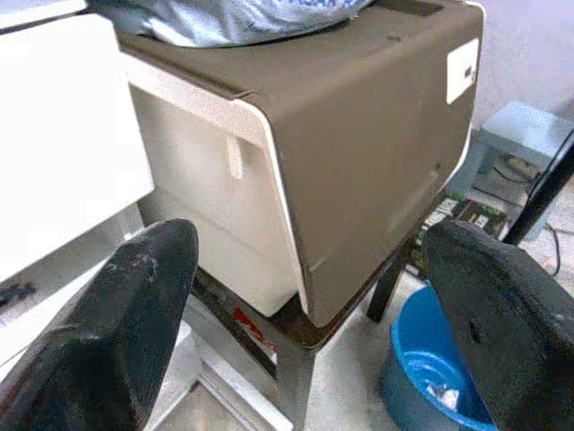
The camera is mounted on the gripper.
Can you tell how far the surface at <464, 131> is from the camera?
A: 1.49m
B: 0.68m
C: 1.01m
D: 0.46m
D
Is the distance from the camera to the surface at <127, 178> greater than the distance to the surface at <301, 163>?
A: Yes
B: No
A
Compute the depth of the surface at <520, 396> in camera coordinates.
A: 0.42m
B: 0.22m
C: 0.12m
D: 0.06m
D
How far is the surface at <495, 223> from the surface at <314, 132>?
A: 2.49m
B: 0.53m
C: 1.48m
D: 0.88m
D
